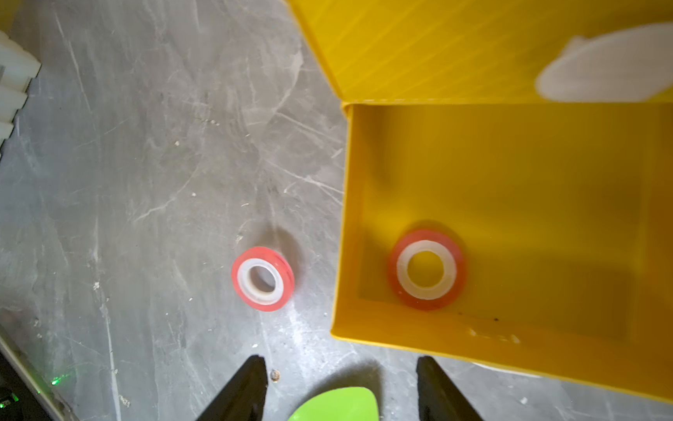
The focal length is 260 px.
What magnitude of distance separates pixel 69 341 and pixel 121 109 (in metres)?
0.23

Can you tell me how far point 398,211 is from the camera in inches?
7.82

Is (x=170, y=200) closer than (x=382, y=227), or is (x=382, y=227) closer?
(x=382, y=227)

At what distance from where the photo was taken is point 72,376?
0.859ft

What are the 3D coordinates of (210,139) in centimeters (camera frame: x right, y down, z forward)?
(-11.4, -6.0, 23.9)

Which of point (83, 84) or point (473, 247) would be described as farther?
point (83, 84)

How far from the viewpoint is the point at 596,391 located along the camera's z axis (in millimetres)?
167

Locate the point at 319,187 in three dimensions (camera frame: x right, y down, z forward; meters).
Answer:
(-0.014, -0.017, 0.214)

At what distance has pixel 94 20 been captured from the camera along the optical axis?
276mm

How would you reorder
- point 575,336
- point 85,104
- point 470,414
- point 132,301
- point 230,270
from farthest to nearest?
point 85,104 > point 132,301 > point 230,270 > point 575,336 > point 470,414

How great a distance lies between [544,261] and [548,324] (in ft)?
0.13

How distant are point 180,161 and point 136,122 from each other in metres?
0.07

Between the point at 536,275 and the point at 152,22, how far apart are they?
1.267 feet

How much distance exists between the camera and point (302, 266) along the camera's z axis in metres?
0.21

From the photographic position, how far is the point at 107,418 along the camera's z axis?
0.25 meters

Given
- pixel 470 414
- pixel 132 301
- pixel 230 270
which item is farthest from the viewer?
pixel 132 301

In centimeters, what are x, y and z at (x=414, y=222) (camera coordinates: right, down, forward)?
(5.8, 0.9, 19.6)

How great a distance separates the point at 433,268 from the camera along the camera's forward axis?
0.19 meters

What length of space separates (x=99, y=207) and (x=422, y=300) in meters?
0.32

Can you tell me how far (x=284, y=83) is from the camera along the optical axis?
0.23 metres

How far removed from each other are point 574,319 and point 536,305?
2.3cm

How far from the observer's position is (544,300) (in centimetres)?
17.5

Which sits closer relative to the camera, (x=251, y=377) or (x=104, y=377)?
(x=251, y=377)
